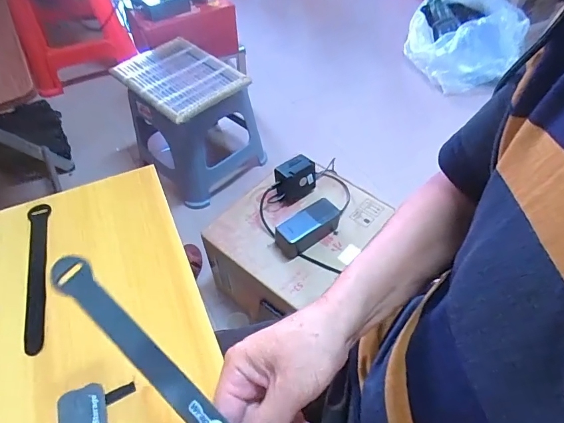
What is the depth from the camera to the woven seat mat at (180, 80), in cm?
100.0
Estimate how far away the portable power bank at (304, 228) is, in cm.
77.9
